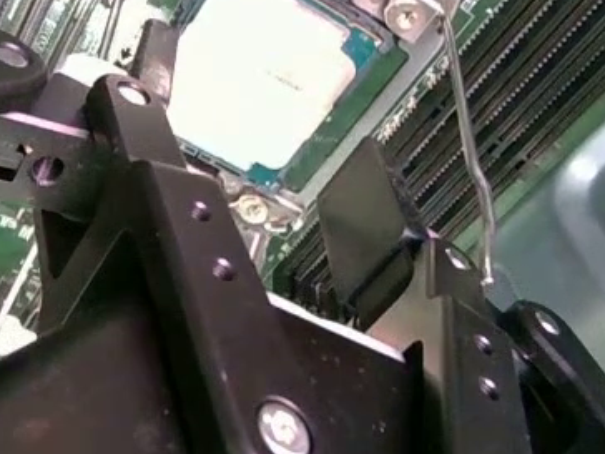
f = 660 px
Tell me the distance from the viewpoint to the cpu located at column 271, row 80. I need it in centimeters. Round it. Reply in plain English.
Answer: The distance between the lens and the cpu located at column 271, row 80 is 17cm.
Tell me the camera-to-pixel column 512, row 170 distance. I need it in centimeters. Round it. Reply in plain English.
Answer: The depth of pixel column 512, row 170 is 20cm.
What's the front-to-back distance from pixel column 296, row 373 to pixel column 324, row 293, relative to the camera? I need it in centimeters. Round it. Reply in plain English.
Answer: The additional distance from the camera to pixel column 324, row 293, beyond pixel column 296, row 373, is 15cm.
